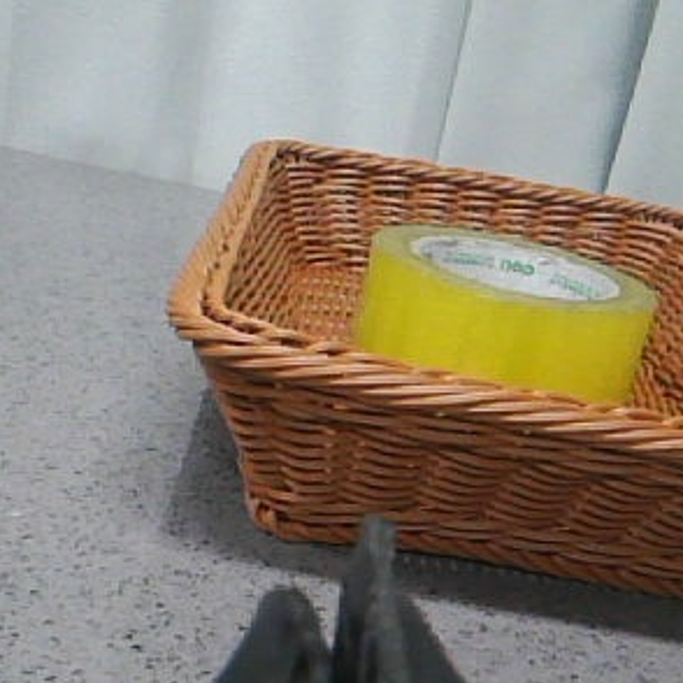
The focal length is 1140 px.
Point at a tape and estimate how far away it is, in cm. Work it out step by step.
Location: (514, 312)
Edges: (364, 280), (644, 339)
Span in the image = √((644 − 364)² + (339 − 280)²) = 286 px
True span ≈ 10.5 cm
Distance from the camera = focal length × true span / span in the image = 1140 × 10.5 / 286 = 41.9 cm
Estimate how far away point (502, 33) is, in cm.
72.7
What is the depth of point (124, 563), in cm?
30.8
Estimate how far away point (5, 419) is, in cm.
37.6
